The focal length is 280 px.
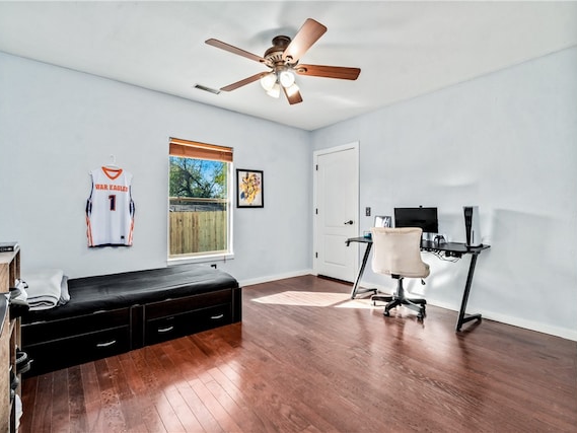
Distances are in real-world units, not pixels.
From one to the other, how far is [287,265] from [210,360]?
110 inches

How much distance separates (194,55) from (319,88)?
1.50 m

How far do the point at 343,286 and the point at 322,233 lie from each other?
1041 millimetres

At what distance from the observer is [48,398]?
1732 millimetres

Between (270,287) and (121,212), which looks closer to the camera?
(121,212)

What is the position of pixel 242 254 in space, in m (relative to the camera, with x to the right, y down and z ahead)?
(-0.71, 0.58, 4.32)

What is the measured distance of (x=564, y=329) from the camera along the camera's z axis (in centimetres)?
272

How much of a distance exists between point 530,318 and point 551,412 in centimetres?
148

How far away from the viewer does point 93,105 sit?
9.97 feet

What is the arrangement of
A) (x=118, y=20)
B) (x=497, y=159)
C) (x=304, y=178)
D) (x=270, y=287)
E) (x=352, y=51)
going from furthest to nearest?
(x=304, y=178), (x=270, y=287), (x=497, y=159), (x=352, y=51), (x=118, y=20)

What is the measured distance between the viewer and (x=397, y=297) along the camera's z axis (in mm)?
3371

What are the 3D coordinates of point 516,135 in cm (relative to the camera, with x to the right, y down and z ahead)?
(235, -84, 299)

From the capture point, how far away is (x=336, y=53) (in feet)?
8.81

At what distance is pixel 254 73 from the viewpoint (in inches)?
121

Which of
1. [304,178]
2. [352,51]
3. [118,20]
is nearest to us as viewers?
[118,20]

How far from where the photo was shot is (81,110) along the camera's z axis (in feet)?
9.72

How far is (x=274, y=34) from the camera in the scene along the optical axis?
2.40m

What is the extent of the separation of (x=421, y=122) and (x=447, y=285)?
2.10 metres

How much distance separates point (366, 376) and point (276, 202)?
316 centimetres

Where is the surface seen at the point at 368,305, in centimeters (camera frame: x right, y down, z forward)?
(99, 111, 355)

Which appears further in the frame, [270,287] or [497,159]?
[270,287]

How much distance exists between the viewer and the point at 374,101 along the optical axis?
3904 mm

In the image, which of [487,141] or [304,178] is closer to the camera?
[487,141]
